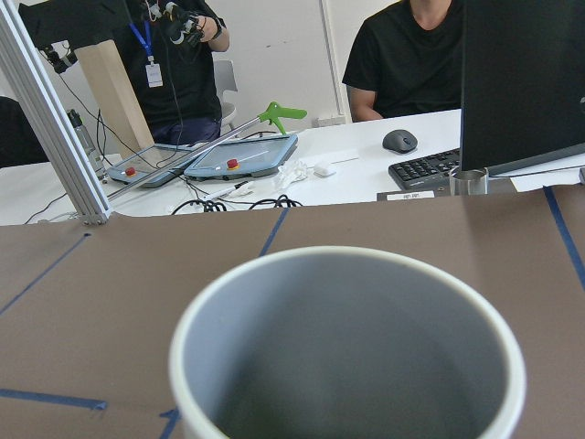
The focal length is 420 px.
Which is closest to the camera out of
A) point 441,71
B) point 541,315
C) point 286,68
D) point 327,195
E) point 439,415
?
point 439,415

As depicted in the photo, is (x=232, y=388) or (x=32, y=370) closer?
(x=232, y=388)

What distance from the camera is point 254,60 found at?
2.541 meters

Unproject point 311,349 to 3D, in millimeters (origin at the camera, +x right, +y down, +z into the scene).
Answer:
(7, 51, 163)

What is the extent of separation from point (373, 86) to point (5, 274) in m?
1.197

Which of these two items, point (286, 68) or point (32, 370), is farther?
point (286, 68)

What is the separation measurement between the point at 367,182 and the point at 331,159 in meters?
0.191

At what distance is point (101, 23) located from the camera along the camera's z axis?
1.297 metres

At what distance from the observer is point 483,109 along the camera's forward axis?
60.1cm

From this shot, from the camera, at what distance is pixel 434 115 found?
4.122ft

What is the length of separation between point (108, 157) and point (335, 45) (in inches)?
58.32

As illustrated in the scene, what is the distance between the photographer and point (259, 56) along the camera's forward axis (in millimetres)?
2525

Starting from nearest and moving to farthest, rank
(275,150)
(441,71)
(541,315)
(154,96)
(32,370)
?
1. (541,315)
2. (32,370)
3. (275,150)
4. (441,71)
5. (154,96)

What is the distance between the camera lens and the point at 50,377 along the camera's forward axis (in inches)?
20.09

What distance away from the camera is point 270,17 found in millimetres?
2405

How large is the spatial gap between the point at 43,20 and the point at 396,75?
3.769ft

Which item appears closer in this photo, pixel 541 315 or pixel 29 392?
pixel 541 315

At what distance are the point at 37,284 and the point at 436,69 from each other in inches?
49.49

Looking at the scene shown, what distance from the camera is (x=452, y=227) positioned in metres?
0.591

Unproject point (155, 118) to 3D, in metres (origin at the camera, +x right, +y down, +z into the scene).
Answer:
(-0.561, -0.405, 1.719)

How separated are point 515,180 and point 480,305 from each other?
2.715ft

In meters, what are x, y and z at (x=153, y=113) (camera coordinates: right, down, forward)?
(-0.570, -0.422, 1.714)

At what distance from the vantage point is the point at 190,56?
1708 mm
